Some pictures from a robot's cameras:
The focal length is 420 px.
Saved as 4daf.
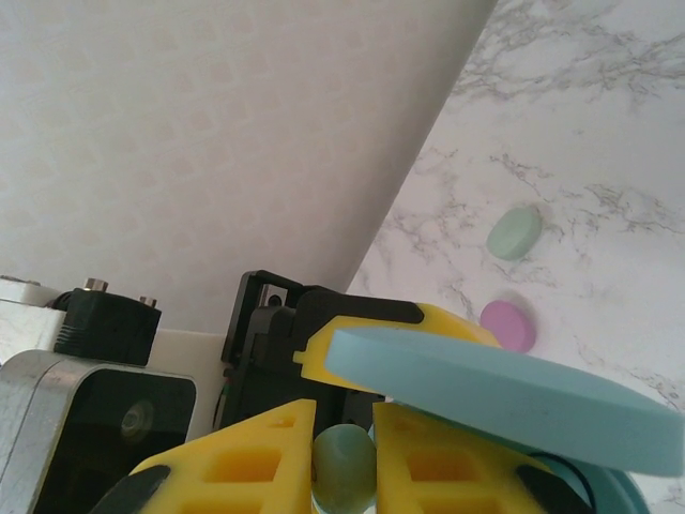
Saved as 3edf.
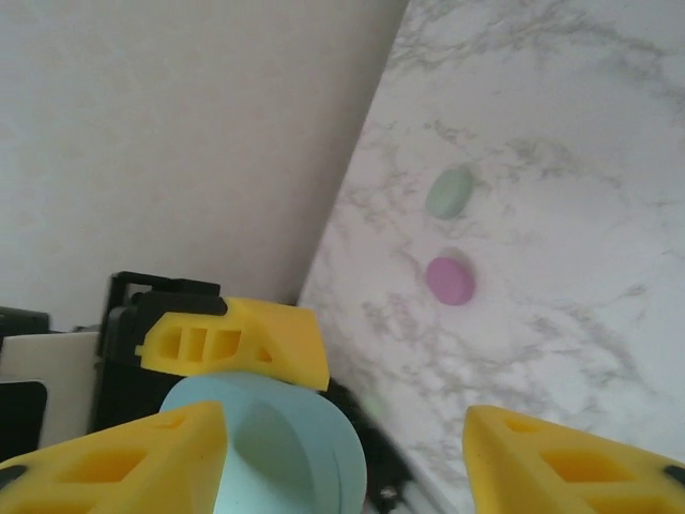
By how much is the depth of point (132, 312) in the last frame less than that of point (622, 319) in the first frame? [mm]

216

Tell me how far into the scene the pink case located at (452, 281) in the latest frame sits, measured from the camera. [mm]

452

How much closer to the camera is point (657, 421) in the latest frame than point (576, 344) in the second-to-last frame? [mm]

78

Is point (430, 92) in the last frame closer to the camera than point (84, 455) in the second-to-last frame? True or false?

False.

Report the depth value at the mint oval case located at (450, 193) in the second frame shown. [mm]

477

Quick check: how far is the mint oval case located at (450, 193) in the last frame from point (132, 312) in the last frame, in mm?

395

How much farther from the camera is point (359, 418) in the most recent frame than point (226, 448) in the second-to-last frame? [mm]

490

